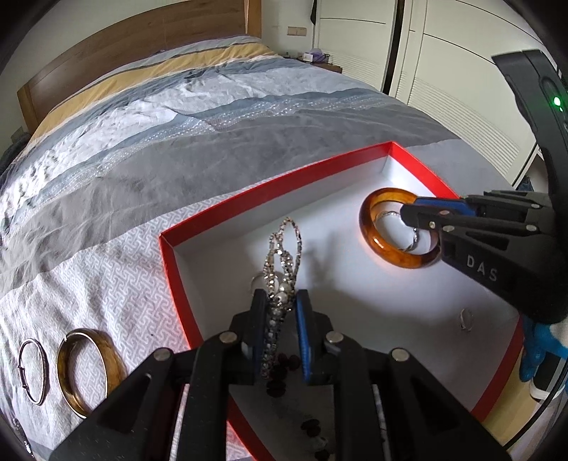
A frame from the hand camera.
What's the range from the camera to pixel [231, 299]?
The depth is 12.6 centimetres.
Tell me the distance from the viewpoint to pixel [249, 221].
It's roughly 14.4 centimetres from the lens.
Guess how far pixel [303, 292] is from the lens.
Estimated at 11.3 centimetres.
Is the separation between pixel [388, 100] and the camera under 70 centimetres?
Yes.
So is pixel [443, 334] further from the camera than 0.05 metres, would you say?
Yes.
